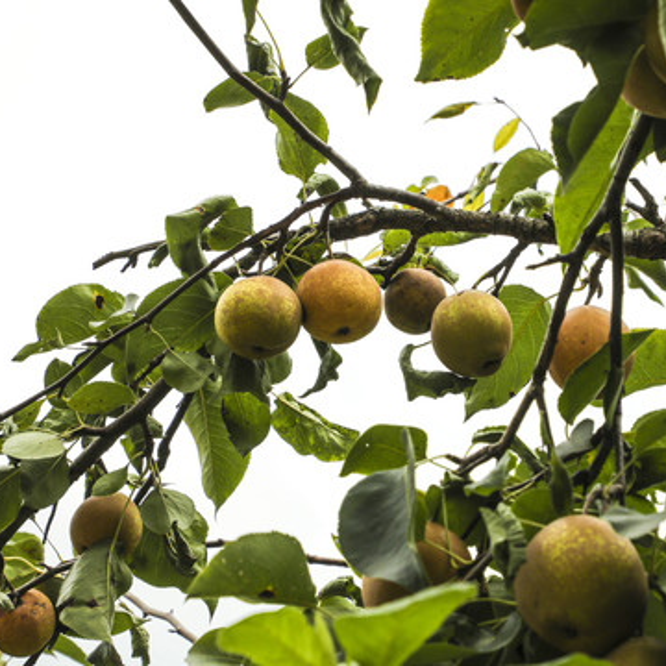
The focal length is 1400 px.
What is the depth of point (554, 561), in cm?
72.5
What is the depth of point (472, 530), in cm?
88.3
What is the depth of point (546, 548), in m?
0.734
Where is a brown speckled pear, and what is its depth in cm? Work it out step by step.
Pixel: (581, 585)
Edge pixels: (552, 522), (611, 648)
Apparent size = sqrt((611 - 552)^2 + (648 - 522)^2) = 139 px
Real size: about 7.2 cm
Depth = focal length * real size / apparent size = 1400 * 7.2 / 139 = 72.5 cm
